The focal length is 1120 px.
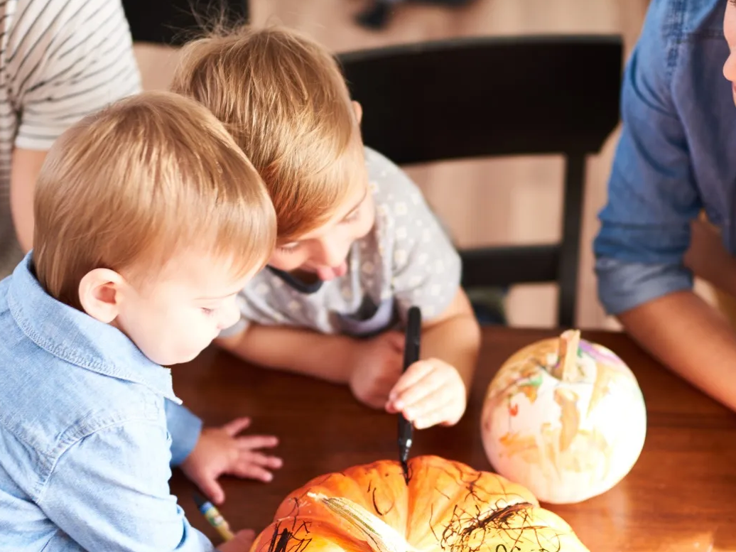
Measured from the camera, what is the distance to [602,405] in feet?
3.34

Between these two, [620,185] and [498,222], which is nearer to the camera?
[620,185]

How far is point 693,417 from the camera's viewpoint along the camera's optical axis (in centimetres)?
115

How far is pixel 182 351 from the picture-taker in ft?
3.06

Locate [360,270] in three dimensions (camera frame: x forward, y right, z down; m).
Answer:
(1.23, -0.01, -0.01)

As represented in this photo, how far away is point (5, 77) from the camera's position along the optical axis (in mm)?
1365

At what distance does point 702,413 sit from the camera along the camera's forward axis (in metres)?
1.15

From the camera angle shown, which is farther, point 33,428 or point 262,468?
point 262,468

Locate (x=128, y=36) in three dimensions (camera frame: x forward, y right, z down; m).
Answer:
(1.41, -0.30, -0.30)

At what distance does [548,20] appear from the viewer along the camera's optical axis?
309 cm

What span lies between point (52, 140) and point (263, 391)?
44cm

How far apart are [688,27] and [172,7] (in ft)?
2.45

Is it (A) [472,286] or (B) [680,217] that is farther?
(A) [472,286]

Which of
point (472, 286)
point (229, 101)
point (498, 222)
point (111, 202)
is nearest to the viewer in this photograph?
point (111, 202)

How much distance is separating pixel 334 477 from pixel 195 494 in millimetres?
194

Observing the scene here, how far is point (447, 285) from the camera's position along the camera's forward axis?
48.6 inches

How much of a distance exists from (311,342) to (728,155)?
51 cm

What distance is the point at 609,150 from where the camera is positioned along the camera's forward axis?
9.03 feet

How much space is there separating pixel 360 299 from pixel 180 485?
0.30 m

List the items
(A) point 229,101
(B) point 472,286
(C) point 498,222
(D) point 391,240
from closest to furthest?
1. (A) point 229,101
2. (D) point 391,240
3. (B) point 472,286
4. (C) point 498,222

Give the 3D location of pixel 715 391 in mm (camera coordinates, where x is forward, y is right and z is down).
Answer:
(1156, 359, 120)

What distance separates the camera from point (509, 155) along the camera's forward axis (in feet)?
5.03

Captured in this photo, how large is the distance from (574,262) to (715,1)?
21.6 inches
